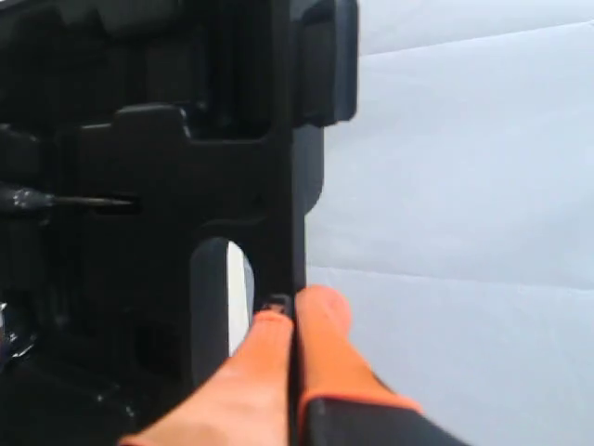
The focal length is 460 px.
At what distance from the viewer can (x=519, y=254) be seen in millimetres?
531

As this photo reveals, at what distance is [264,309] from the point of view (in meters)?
0.104

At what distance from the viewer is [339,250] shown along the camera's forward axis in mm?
621

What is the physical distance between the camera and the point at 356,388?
0.074 metres

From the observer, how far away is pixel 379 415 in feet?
0.218

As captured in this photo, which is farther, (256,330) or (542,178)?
(542,178)

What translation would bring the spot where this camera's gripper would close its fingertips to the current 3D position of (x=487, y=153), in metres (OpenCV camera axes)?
(0.227, -0.092, 0.423)

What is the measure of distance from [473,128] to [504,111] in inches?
1.46

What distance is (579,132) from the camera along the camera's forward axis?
19.86 inches

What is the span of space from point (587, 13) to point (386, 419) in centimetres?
58.5

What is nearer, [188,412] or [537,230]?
[188,412]

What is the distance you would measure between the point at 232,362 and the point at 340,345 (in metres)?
0.021

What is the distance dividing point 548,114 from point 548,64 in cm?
5.7

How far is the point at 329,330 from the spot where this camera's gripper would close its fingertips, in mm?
27

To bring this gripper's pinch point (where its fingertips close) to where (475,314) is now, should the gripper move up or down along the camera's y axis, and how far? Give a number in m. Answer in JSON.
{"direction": "down", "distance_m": 0.099}

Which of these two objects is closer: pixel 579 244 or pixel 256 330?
pixel 256 330

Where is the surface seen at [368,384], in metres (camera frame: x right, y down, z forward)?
(0.012, 0.030, 0.076)

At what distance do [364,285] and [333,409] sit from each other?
55.3cm

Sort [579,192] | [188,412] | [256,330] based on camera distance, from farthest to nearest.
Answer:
[579,192], [256,330], [188,412]

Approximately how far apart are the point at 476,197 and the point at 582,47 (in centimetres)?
19.5

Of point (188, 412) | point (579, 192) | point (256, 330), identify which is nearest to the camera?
point (188, 412)

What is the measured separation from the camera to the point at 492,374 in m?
0.543

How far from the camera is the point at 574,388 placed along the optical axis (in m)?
0.502

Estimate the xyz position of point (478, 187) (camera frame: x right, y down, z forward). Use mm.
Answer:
(218, -21, 548)

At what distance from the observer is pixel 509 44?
0.538 meters

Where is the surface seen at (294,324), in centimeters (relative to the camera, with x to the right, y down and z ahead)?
(0.0, 2.6, 9.9)

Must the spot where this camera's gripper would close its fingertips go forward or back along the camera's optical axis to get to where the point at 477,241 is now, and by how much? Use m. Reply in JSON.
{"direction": "forward", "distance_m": 0.430}
